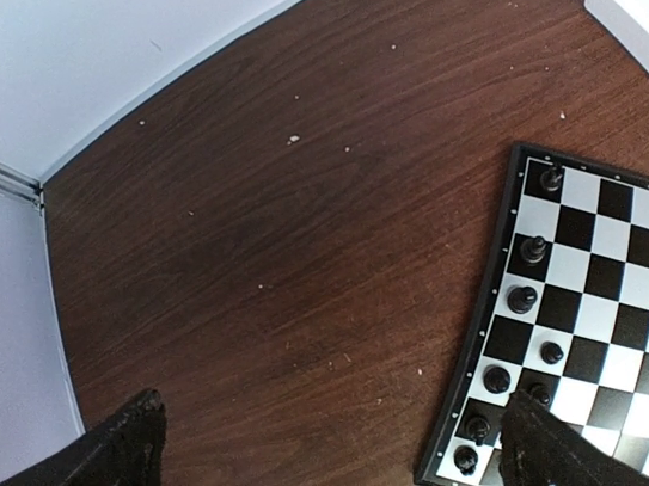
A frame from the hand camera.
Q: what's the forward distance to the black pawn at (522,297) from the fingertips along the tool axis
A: About 5.9 in.
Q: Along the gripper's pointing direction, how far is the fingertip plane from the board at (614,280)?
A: About 5.6 in.
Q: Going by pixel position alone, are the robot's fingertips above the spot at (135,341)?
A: No.
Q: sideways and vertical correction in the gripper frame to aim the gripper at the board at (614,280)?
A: 8.3 in to the right / 2.5 in down.
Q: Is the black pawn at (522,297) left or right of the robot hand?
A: Right.
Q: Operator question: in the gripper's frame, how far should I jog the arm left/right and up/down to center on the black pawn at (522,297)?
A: 5.3 in to the right / 3.0 in down.
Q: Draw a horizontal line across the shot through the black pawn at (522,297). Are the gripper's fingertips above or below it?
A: Below.
